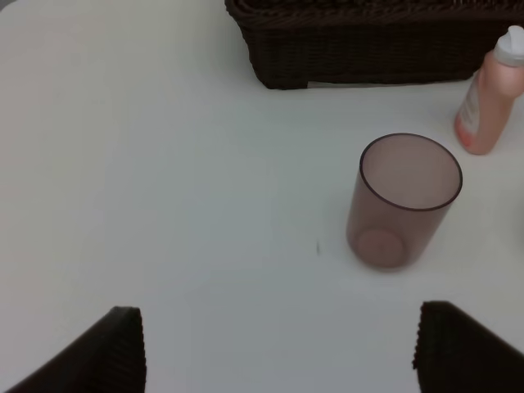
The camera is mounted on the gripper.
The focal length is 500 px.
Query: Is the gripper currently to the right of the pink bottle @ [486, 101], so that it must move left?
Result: no
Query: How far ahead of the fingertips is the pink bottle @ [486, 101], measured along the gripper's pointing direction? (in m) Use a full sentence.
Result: Only counting the approach direction, the pink bottle @ [486, 101] is forward of the fingertip plane by 0.330 m.
